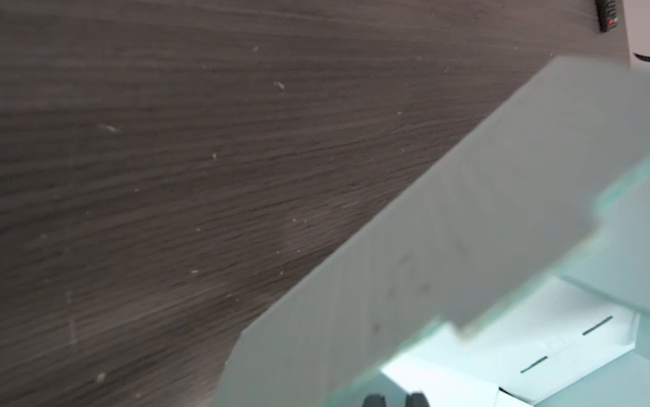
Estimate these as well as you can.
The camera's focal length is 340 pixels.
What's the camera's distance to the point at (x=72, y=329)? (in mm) 112
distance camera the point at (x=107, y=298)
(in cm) 11.7
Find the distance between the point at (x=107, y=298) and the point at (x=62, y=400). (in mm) 27
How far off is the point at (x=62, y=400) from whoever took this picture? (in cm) 10.9
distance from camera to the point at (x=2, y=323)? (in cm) 10.5
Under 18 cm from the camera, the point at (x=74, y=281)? yep
